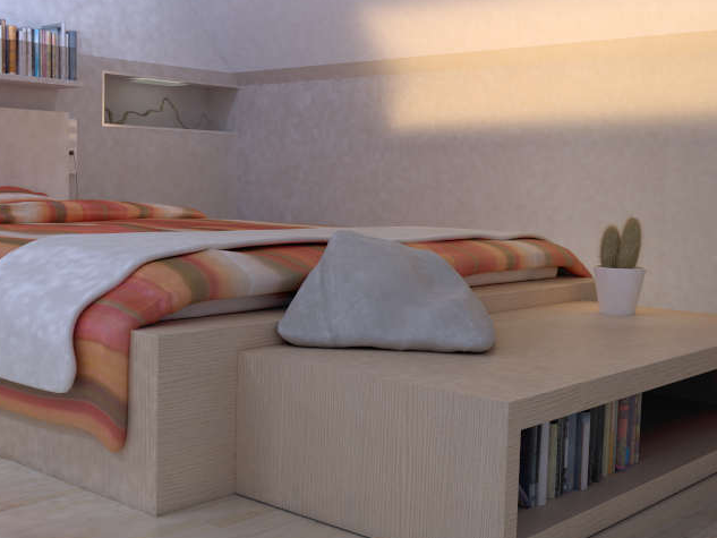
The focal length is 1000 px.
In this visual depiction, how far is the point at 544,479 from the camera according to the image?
1.93m

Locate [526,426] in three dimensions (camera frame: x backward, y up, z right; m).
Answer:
(-1.72, -0.27, 0.28)

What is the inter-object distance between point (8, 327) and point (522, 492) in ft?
3.68

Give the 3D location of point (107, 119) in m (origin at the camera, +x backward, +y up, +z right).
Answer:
(-5.75, 0.87, -1.46)

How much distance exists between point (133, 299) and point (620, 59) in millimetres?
3206

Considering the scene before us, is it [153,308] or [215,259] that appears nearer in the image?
[153,308]

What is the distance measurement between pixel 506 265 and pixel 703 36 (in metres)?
1.87

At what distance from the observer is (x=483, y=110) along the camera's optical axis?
5.05 meters

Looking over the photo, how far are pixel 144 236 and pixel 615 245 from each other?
133cm

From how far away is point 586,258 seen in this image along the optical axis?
4741 millimetres

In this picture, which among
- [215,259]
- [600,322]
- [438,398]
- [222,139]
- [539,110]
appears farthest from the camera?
[222,139]

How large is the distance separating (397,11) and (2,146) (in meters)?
2.06

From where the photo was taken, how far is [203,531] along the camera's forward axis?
187cm

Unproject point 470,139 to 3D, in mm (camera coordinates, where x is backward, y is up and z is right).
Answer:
(-5105, 647, 558)

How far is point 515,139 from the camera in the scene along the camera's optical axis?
494cm

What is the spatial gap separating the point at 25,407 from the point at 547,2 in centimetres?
323

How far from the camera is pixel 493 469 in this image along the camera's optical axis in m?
1.70

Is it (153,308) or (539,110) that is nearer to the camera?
(153,308)

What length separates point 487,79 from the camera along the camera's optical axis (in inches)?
198

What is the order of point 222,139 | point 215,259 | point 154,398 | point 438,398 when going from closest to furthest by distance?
point 438,398 → point 154,398 → point 215,259 → point 222,139

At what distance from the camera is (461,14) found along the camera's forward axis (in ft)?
15.9

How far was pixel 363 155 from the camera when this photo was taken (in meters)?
5.55

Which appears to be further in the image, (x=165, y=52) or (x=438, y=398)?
(x=165, y=52)
